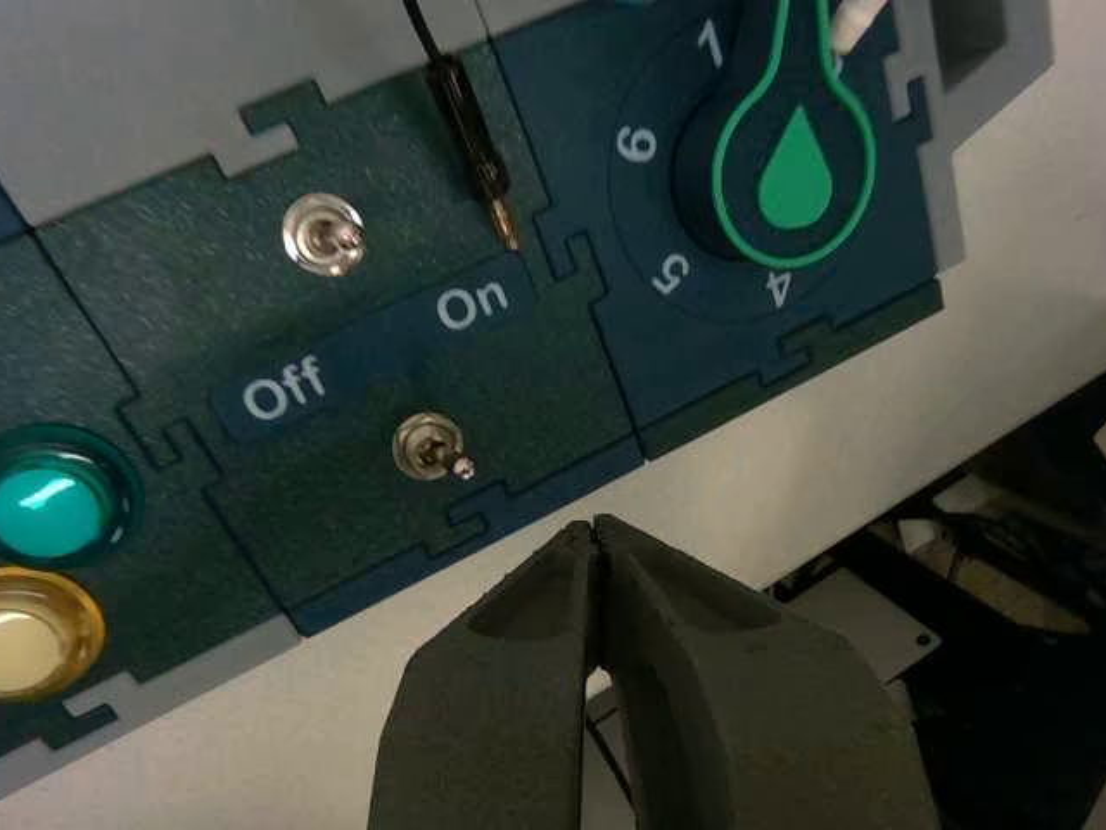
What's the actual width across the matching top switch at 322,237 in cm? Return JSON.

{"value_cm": 1.7}

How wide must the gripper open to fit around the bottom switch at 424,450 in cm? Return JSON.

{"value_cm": 1.6}

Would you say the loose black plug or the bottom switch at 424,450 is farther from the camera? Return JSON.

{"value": "bottom switch"}

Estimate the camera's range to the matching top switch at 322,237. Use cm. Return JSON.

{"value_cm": 16.0}

